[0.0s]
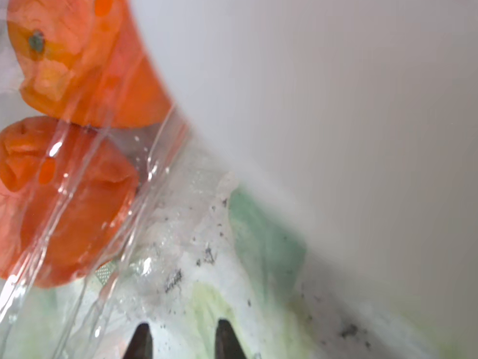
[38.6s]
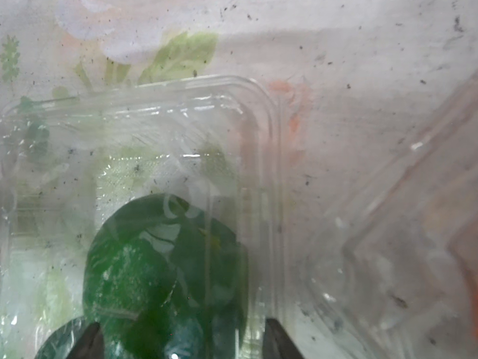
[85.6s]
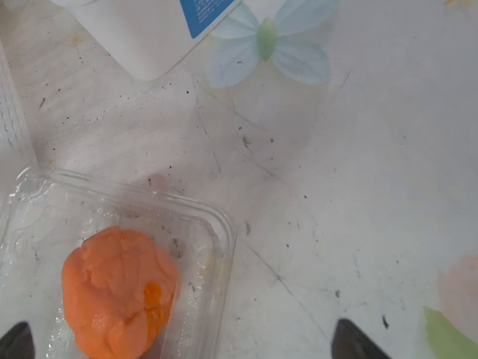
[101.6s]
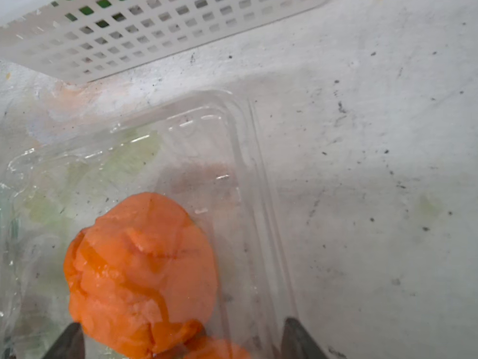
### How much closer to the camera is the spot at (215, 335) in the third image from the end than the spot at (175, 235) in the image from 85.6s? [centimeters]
9.3 cm.

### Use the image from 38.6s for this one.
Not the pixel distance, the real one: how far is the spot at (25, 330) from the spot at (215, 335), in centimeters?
15.0 cm.

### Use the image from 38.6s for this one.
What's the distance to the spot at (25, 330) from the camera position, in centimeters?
19.8 cm.

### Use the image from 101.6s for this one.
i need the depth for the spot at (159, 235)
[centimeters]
14.0 cm.

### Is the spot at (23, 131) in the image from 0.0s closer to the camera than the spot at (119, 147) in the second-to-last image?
Yep.

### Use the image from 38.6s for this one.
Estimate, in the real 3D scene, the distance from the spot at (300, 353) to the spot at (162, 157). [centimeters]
12.1 cm.

